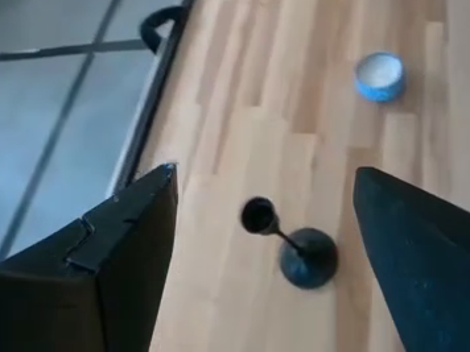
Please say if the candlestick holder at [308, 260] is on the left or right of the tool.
For the candlestick holder at [308, 260], it's right.

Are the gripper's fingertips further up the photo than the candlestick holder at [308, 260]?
Yes.

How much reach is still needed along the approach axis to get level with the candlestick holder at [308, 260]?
Approx. 30.1 cm.

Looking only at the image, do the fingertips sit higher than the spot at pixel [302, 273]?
Yes.

